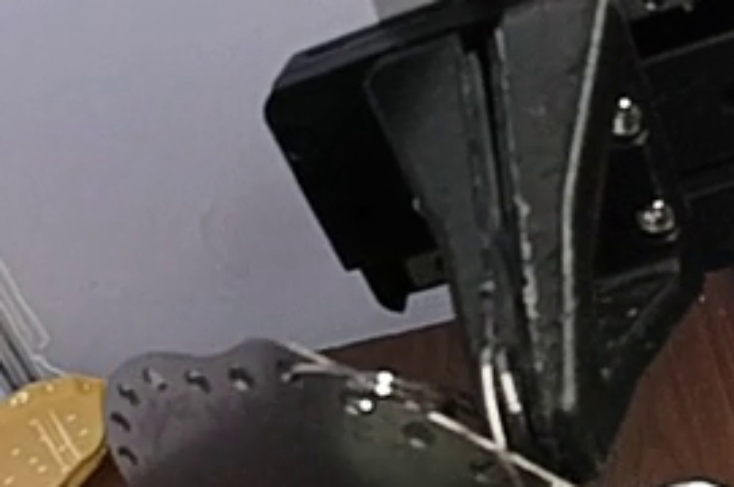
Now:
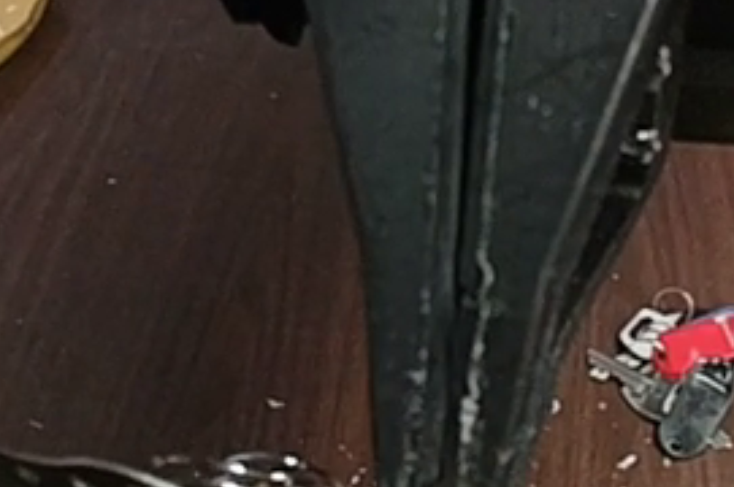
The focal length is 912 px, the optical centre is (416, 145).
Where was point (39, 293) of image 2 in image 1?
out of view
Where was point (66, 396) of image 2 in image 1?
out of view
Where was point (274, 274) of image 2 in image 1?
out of view
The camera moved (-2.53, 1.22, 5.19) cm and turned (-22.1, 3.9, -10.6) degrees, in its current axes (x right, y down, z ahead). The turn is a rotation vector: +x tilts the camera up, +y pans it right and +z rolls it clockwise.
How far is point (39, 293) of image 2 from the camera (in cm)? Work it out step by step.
Same point in image 1: out of view, so can't triangulate
Depth ≈ 47.0 cm
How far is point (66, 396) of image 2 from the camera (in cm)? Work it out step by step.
Same point in image 1: out of view, so can't triangulate
Depth ≈ 41.8 cm
